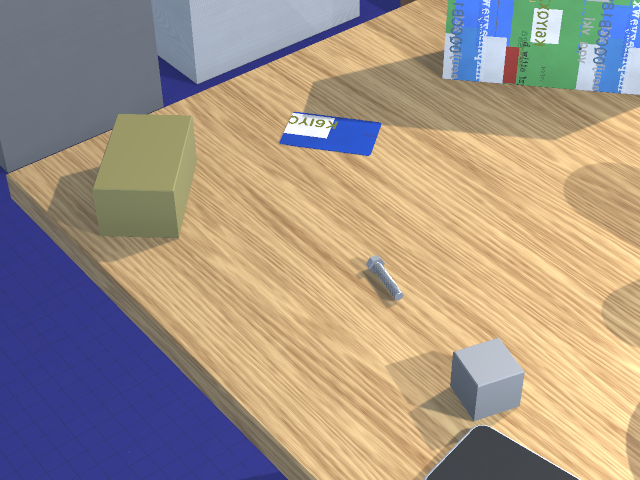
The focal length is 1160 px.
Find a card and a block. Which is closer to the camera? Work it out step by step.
Card: pixel (331, 133), depth ≈ 107.8 cm
Block: pixel (486, 379), depth ≈ 79.1 cm
Depths: 79.1 < 107.8
Closer: block
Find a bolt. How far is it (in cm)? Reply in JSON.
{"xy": [384, 276], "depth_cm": 91.3}
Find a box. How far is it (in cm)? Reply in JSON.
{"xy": [145, 176], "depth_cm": 94.8}
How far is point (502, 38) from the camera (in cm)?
110.8
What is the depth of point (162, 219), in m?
0.95
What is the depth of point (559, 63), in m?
1.11
